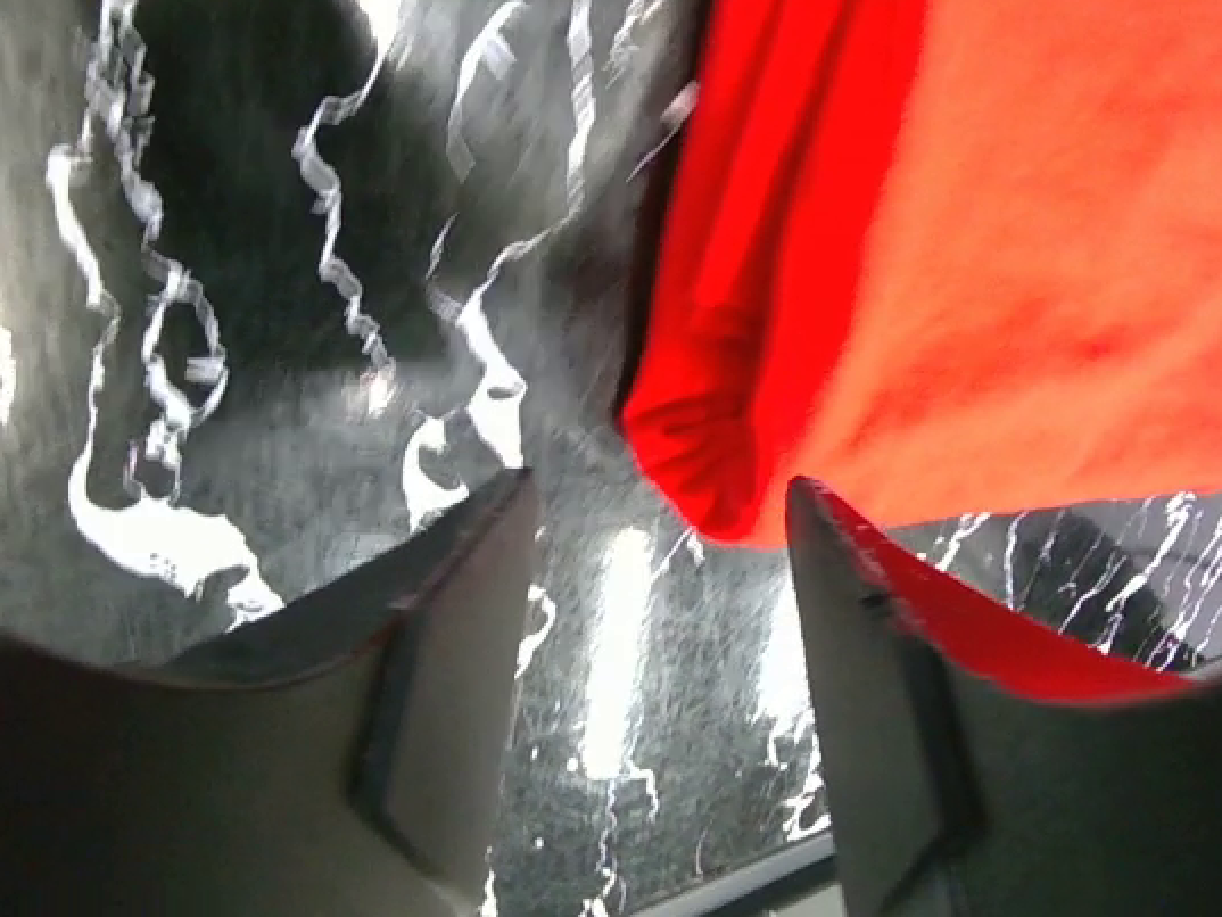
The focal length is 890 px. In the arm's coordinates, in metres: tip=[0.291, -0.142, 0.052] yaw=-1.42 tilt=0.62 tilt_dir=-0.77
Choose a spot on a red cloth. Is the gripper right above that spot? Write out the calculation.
Red cloth: at (1041, 153)
Going straight down, the gripper lands at: (559, 385)
Gap right in the picture ≈ 0.097 m
Gap up in the picture ≈ 0.043 m
Picture right, in the arm's axes = (cos(yaw), sin(yaw)) = (cos(-1.42), sin(-1.42)) = (0.150, -0.989)
Picture up, in the arm's axes = (-sin(yaw), cos(yaw)) = (0.989, 0.150)
Move = gap right × picture right + gap up × picture up = 0.097 × (0.150, -0.989) + 0.043 × (0.989, 0.150) = (0.057, -0.089) m
New position = tip + move = (0.291, -0.142) + (0.057, -0.089) = (0.348, -0.231) m
Length of the move = √(0.057² + (-0.089)²) = 0.106 m
Lined up (within 0.02 m)? 0.106 ≥ 0.02, so no
